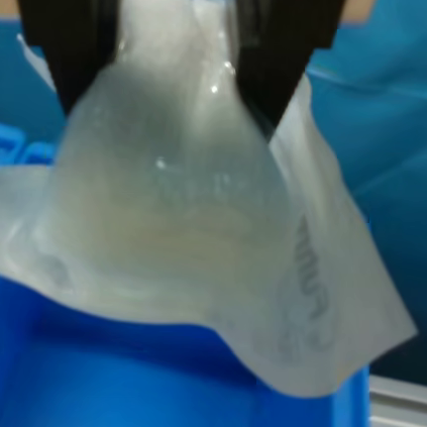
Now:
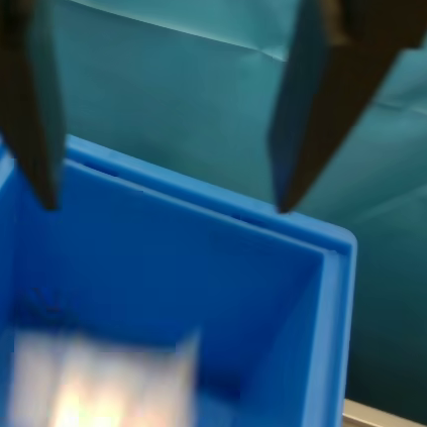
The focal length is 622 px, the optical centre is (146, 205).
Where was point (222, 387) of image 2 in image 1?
[243, 375]
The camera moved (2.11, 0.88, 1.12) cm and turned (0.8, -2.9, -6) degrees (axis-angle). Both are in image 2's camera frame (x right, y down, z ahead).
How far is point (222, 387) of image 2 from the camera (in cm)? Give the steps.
In image 1: (243, 375)
Lens distortion: small
Corrected for the turn = (243, 375) rotated by (-0.8, 2.9, 6) degrees = (257, 397)
Parallax in x = 257 − 222 = 35 px
Pixels from centre = 257 − 146 = 111 px
Depth = (focal length × move right − pixels from centre × move ahead) / parallax = (622 × 2.11 − 111 × 1.12) / 35 = (1312.42 − 124.32) / 35 = 1188.1 / 35 = 33.9 cm
